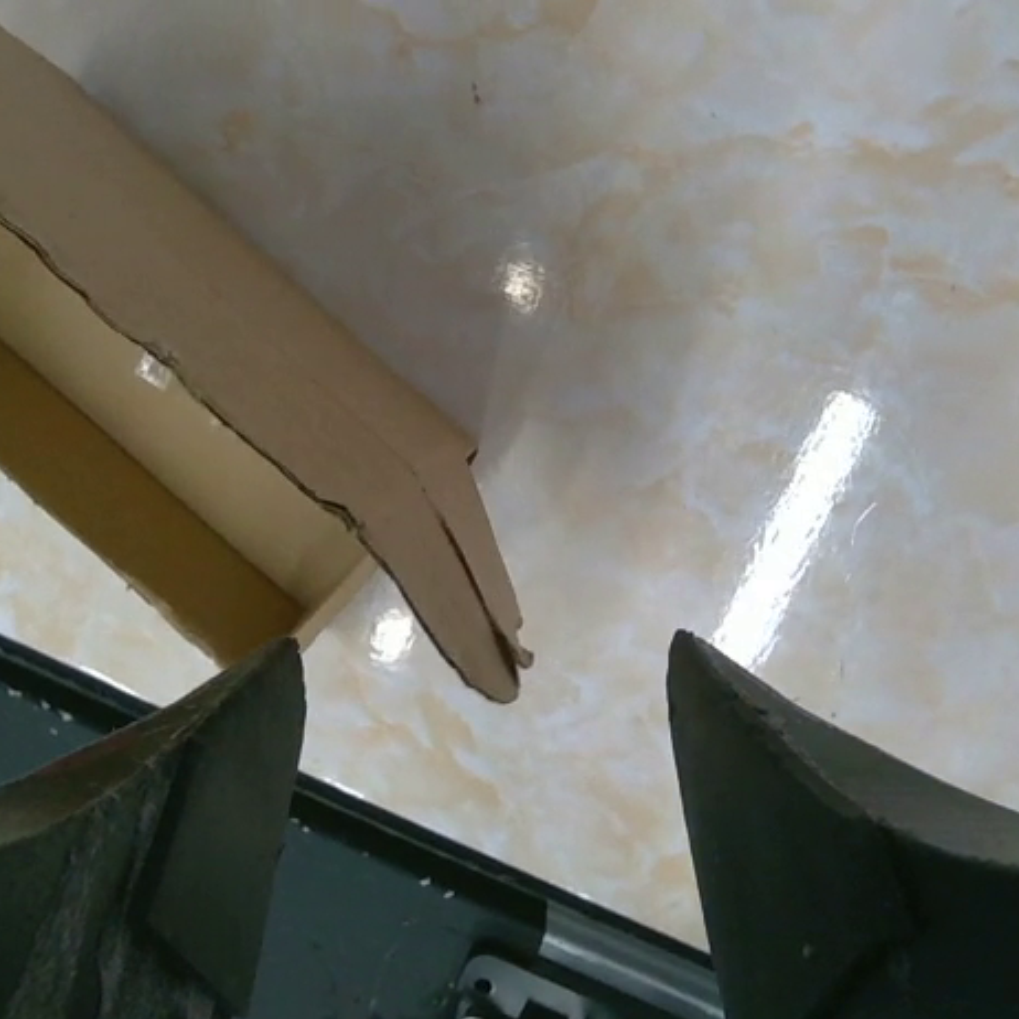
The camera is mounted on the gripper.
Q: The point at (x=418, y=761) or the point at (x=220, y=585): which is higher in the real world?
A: the point at (x=220, y=585)
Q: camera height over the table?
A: ~11.1 inches
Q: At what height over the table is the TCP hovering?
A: ~5.7 inches
